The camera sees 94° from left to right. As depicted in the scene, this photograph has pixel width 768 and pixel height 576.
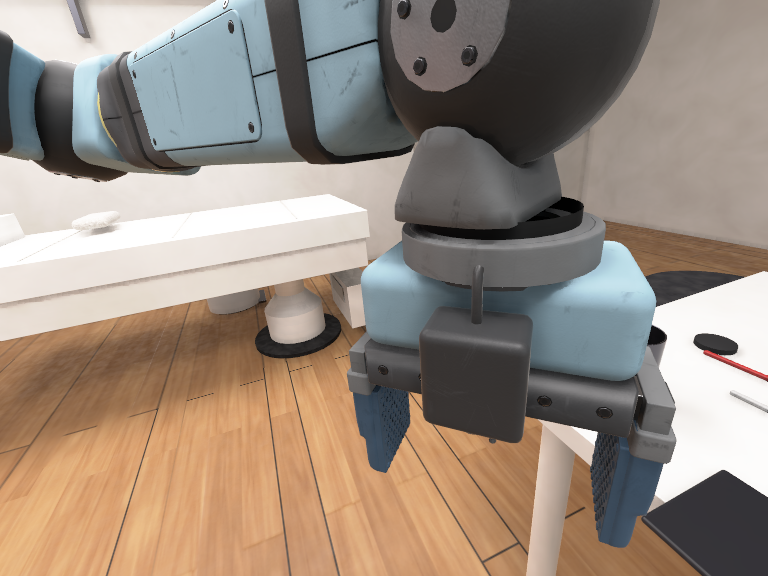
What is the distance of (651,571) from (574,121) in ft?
4.481

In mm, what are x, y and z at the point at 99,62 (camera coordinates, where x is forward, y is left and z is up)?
(243, 195, 154)

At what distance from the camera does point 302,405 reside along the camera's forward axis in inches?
67.13

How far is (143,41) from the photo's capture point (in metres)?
2.517

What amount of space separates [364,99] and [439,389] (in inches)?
3.70

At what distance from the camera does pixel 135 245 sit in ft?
4.930

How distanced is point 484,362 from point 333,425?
1598 millimetres

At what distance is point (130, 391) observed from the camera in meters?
1.931

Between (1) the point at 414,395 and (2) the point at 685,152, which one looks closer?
(1) the point at 414,395

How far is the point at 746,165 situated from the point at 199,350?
4.592 metres

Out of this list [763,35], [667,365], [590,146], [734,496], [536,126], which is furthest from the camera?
[590,146]

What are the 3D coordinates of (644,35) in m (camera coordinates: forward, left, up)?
(0.090, -0.066, 0.064)

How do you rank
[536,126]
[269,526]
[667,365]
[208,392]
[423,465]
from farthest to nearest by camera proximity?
[208,392]
[423,465]
[269,526]
[667,365]
[536,126]

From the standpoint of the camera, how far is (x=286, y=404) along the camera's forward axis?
1.722m

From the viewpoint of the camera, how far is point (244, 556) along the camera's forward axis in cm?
108.8

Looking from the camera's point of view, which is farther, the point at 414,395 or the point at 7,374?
the point at 7,374

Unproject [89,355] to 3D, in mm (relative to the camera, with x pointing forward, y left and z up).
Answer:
(2343, 1946, -446)

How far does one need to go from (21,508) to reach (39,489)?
7.8 cm

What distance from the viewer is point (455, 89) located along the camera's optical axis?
0.293ft

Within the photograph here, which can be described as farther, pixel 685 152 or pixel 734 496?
pixel 685 152

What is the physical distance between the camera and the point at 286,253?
174.8 centimetres

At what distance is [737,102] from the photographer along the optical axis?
3004mm

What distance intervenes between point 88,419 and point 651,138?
16.882 feet
